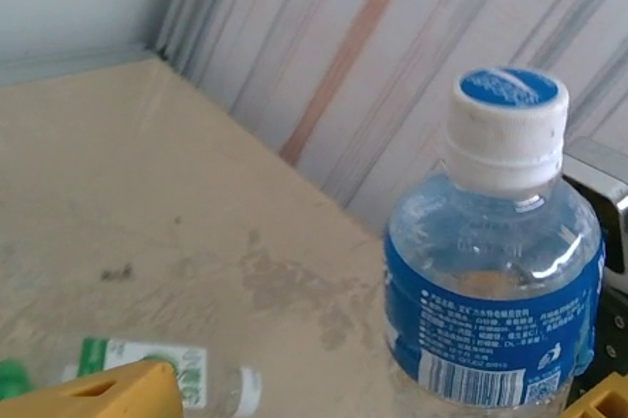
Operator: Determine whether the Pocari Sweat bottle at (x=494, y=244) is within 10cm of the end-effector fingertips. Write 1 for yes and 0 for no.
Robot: 1
